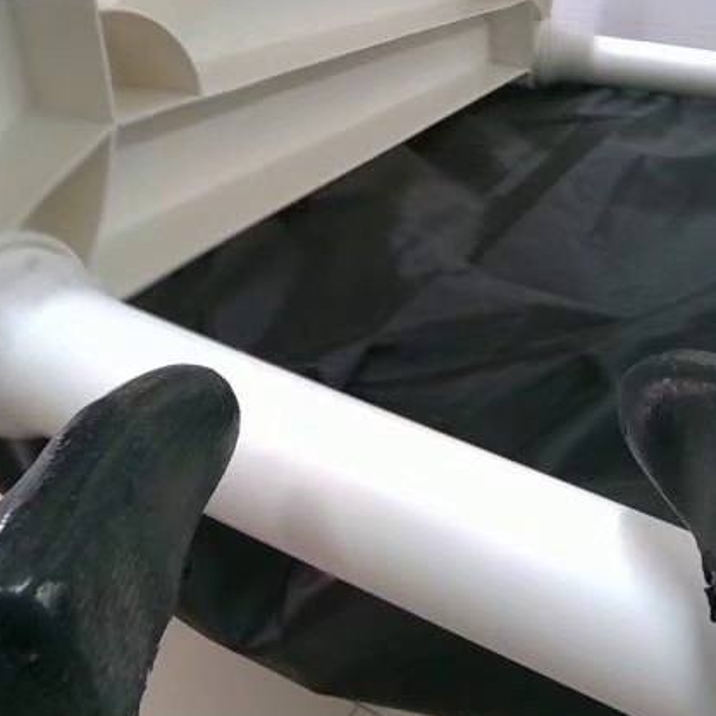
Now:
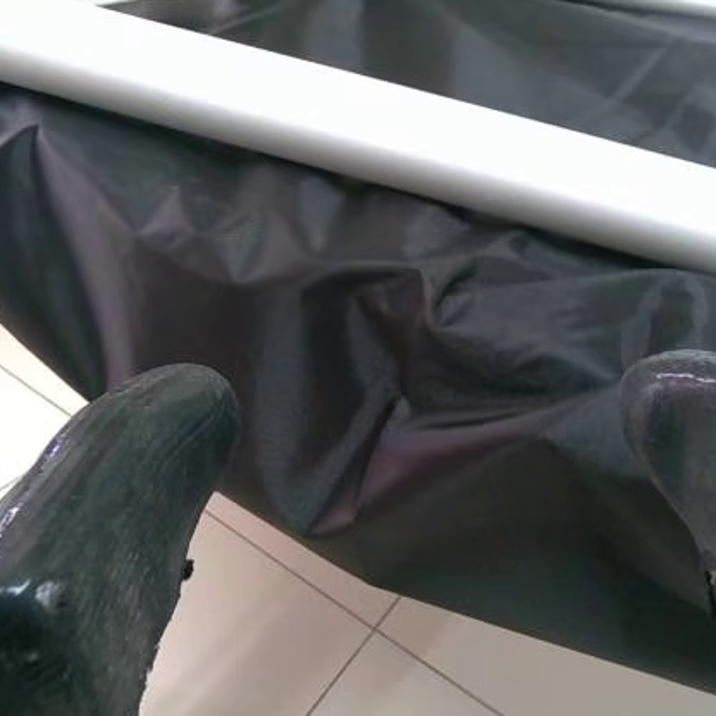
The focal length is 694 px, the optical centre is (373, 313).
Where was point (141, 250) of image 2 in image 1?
hidden
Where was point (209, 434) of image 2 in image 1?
on the gripper
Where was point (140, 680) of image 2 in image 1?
on the gripper
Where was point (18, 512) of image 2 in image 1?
on the gripper
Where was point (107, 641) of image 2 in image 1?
on the gripper
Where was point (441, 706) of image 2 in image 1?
out of view
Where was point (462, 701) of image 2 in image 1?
out of view
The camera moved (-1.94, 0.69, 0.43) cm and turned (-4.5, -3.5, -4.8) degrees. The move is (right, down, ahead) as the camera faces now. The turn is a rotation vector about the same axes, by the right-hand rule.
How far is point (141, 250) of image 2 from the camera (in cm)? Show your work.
In image 1: hidden, so can't triangulate
Depth by eye ≈ 19.3 cm
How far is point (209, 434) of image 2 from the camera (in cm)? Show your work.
In image 1: it moves with the camera, so can't triangulate
Depth by eye ≈ 8.7 cm
